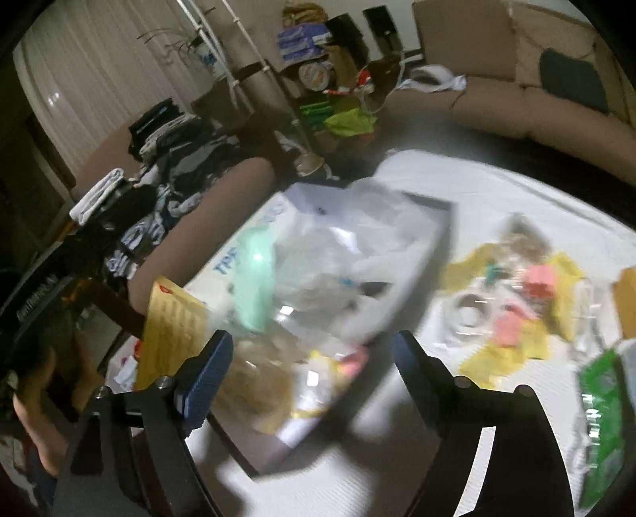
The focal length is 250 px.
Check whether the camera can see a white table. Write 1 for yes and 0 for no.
1
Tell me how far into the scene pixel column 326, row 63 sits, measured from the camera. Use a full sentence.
Pixel column 326, row 63 appears at a camera distance of 118.6 centimeters.
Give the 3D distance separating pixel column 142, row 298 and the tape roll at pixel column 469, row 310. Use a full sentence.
The Euclidean distance from pixel column 142, row 298 to the tape roll at pixel column 469, row 310 measures 86.6 centimeters.
